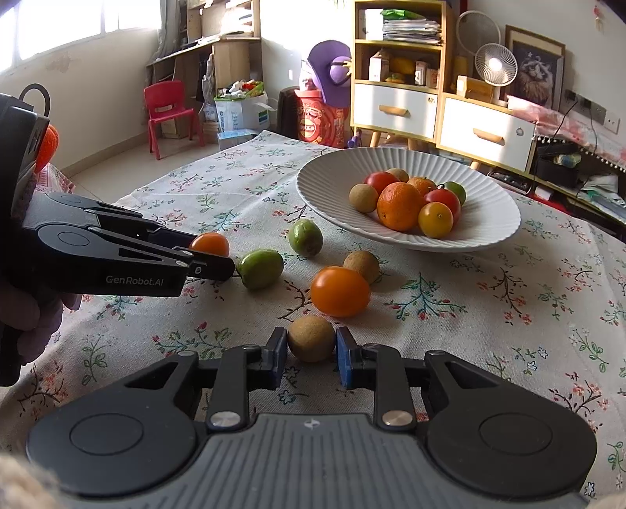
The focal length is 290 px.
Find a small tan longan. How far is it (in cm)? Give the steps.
Position in the image: (312, 338)
Edges: (311, 314), (311, 363)
Apparent span = 363 - 314 = 49 px
Real span: about 2.5 cm
Depth = focal length * real span / apparent span = 290 * 2.5 / 49 = 14.8 cm
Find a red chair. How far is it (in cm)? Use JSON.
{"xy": [168, 114], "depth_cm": 156.8}
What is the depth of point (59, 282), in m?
0.091
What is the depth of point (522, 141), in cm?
76.8
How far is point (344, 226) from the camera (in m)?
0.185
